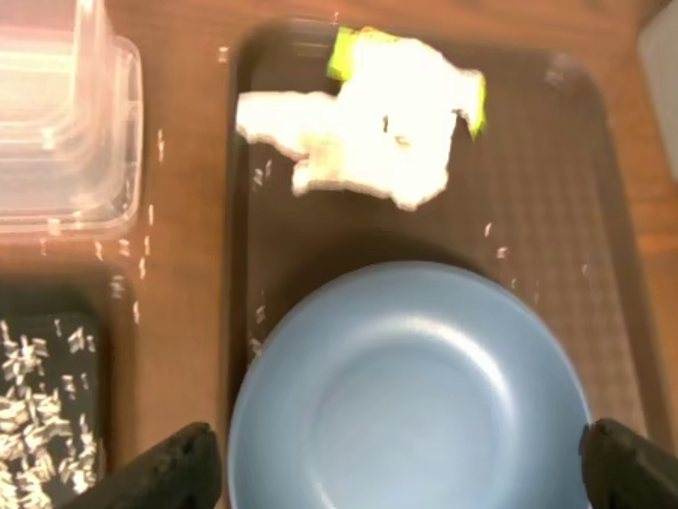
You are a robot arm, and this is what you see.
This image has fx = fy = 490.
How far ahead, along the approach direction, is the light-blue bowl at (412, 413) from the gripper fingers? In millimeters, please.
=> 168 mm.
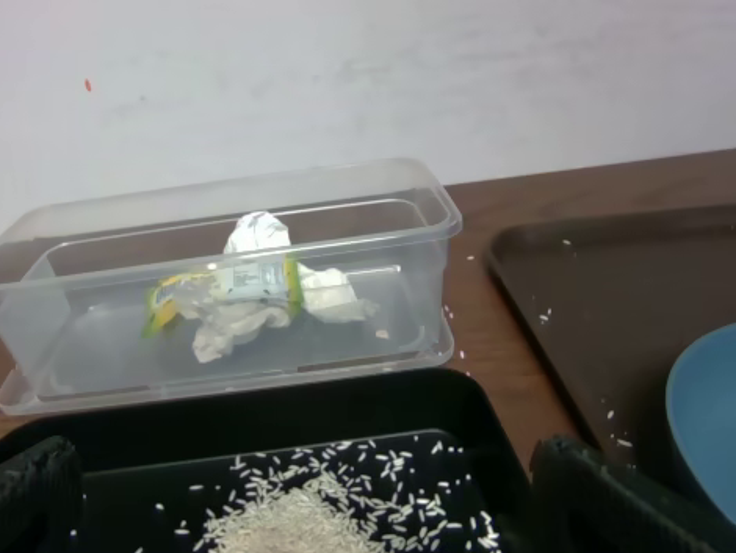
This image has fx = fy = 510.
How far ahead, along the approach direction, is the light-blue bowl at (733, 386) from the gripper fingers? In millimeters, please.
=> 149 mm.
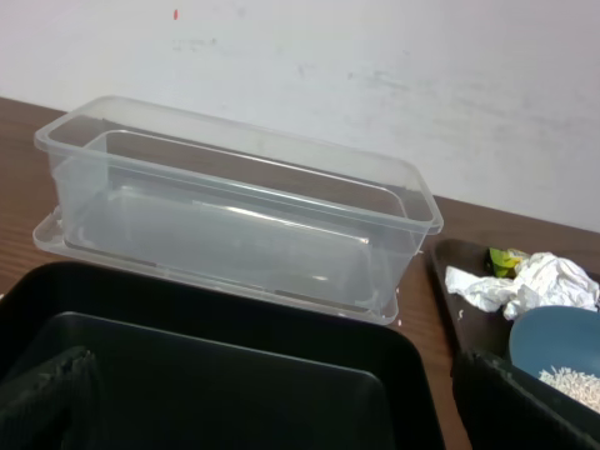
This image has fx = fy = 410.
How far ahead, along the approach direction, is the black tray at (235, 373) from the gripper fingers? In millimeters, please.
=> 136 mm.
